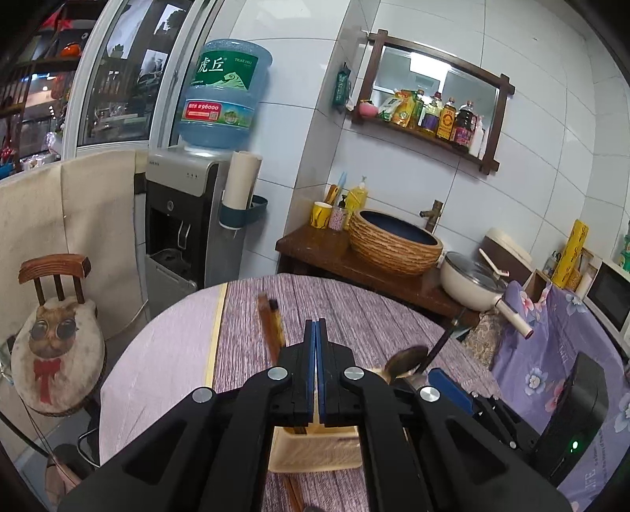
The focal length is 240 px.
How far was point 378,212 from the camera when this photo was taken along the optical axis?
3.406ft

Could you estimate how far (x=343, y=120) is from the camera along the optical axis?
100.4 cm

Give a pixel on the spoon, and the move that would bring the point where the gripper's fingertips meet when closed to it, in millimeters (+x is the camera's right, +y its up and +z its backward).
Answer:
(405, 358), offset (83, -52, -71)

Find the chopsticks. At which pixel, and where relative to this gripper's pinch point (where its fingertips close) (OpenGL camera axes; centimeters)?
(270, 327), offset (-3.1, -0.8, -2.9)

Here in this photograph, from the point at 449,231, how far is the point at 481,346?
58.4cm

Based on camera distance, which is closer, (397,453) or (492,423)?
(397,453)

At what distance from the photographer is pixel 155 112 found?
0.602 m

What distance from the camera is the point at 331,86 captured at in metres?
0.718

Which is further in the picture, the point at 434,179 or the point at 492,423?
the point at 434,179

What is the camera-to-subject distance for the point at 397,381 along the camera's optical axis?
0.168 m

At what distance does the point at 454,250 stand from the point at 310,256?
766 millimetres

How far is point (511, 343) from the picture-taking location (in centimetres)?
60.7

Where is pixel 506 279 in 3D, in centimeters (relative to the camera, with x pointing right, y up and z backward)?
(80.2, -6.3, -78.3)

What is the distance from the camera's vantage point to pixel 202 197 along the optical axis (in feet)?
2.023

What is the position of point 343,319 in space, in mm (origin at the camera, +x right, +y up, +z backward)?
(63, -125, -535)

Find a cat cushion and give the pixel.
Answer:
(55,355)

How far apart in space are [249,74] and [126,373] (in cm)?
80.6

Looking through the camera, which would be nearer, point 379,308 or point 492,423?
point 492,423

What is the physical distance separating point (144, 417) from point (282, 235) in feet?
2.512

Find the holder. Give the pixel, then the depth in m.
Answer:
(315, 452), 0.173 m

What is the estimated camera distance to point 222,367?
0.337 metres

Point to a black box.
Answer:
(578, 406)
